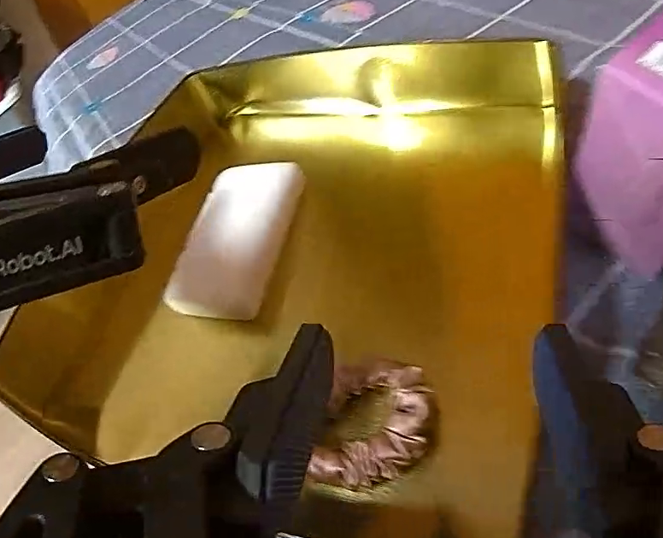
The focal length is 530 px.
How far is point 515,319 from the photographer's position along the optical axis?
0.742 ft

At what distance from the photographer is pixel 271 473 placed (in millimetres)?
78

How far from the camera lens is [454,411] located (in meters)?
0.211

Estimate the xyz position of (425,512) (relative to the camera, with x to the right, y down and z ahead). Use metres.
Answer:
(0.033, 0.097, 0.189)

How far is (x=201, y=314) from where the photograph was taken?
0.920 ft

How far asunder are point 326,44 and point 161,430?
356 mm

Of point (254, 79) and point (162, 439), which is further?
point (254, 79)

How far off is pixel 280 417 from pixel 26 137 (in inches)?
7.60

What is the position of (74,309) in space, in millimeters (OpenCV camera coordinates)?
(-164, 30, 305)

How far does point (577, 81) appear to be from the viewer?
1.014 ft

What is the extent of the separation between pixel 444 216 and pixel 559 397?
0.196 metres

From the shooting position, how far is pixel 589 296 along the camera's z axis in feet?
0.724

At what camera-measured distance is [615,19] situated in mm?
341

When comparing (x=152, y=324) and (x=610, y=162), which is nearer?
(x=610, y=162)

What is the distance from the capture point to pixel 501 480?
186 mm

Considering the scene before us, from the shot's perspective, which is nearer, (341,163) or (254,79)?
(341,163)

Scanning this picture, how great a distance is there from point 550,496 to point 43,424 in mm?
271

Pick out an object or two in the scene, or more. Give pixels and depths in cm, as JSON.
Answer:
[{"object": "gold tray", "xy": [443, 213], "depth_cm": 27.8}, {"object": "scrunchie", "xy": [370, 423], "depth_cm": 21.3}]
